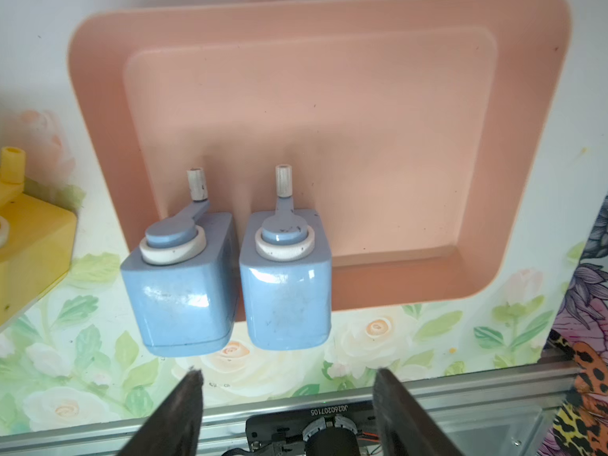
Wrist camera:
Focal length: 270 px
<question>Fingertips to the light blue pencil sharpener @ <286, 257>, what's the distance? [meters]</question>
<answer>The light blue pencil sharpener @ <286, 257> lies roughly 0.061 m from the fingertips.</answer>
